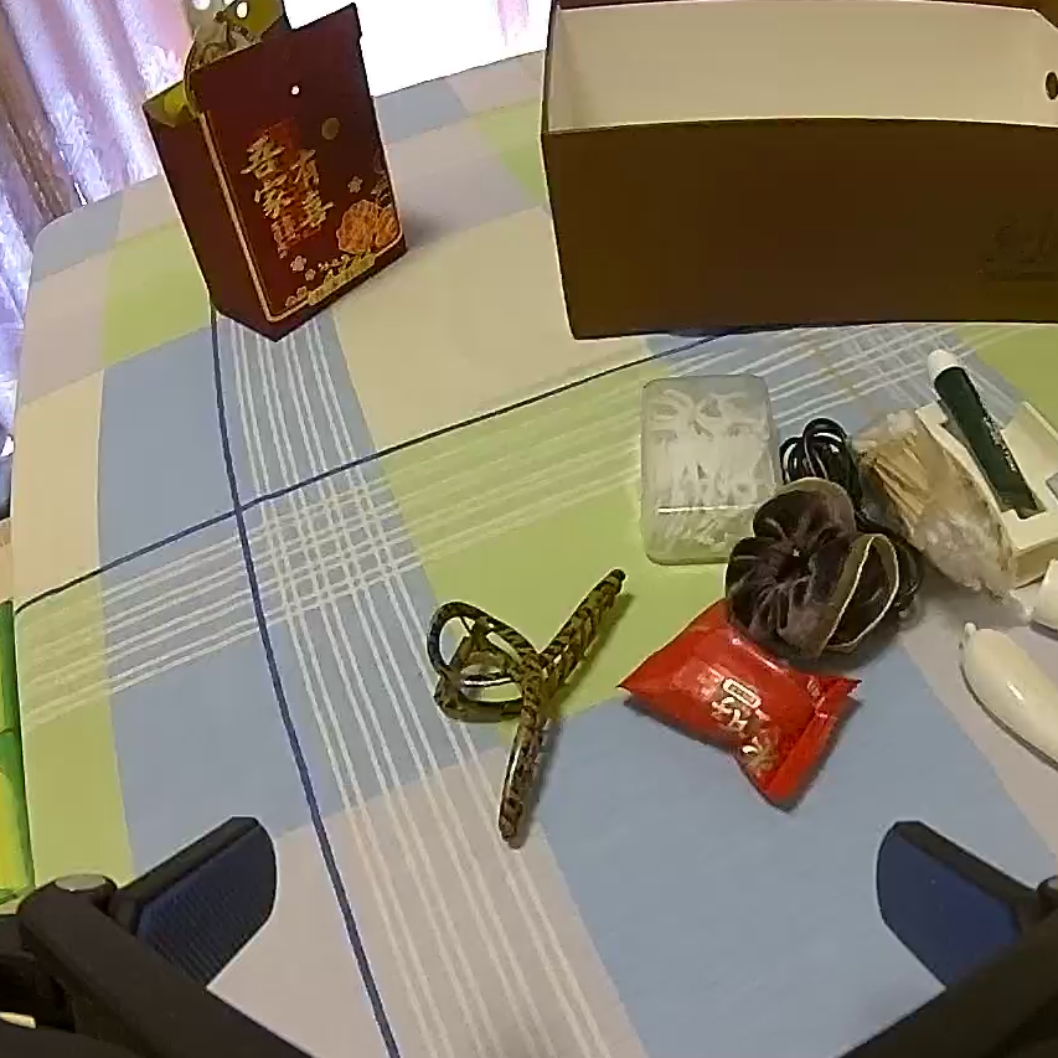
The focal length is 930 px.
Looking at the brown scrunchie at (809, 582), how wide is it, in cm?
5.9
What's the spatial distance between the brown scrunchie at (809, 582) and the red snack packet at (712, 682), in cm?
4.7
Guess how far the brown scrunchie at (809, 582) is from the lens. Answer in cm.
30.3
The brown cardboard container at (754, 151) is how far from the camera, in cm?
37.1
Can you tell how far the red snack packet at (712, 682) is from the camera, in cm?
30.3
